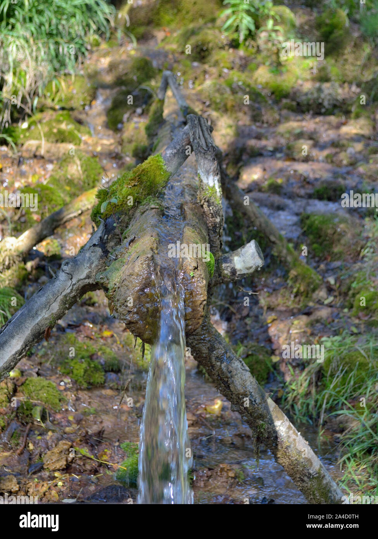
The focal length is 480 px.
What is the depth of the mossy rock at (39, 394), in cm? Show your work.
Edge pixels: (19, 388), (61, 406)
Real span ≈ 37.8 cm
Span in the image = √((61 − 19)² + (406 − 388)²) = 46 px
Depth = focal length × real span ÷ span in the image = 480 × 37.8 ÷ 46 = 394.4 cm
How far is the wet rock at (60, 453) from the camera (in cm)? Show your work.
Edge pixels: (44, 468), (72, 445)
Real span ≈ 26.0 cm
Span in the image = √((72 − 44)² + (468 − 445)²) = 36 px
Depth = focal length × real span ÷ span in the image = 480 × 26.0 ÷ 36 = 346.7 cm
